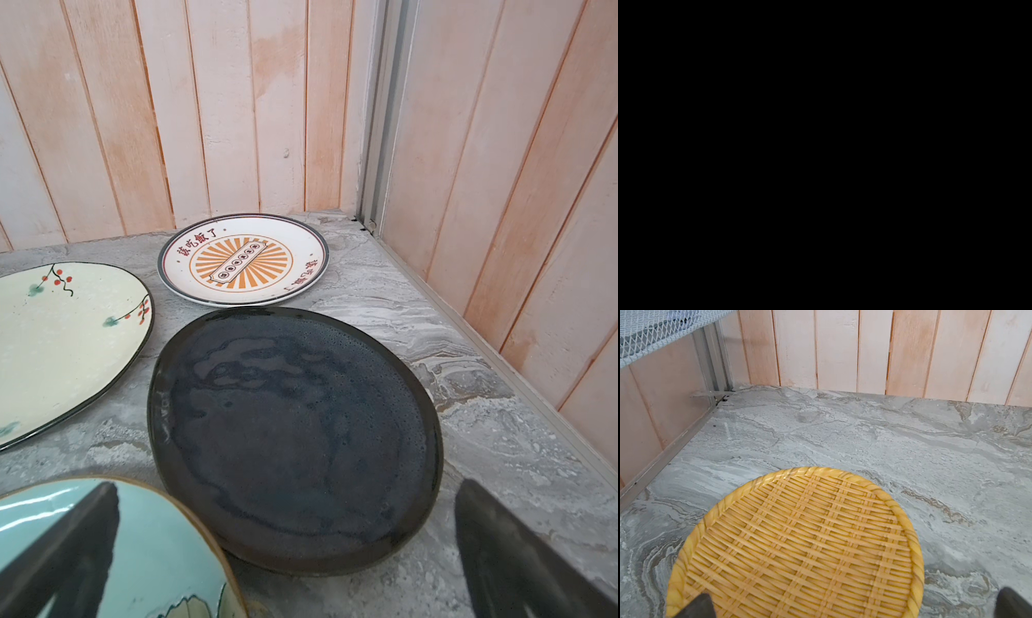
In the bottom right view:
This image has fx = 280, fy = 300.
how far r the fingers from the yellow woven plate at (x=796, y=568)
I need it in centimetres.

Straight-line range from the fingertips to the yellow woven plate at (x=796, y=568): 13.4 centimeters.

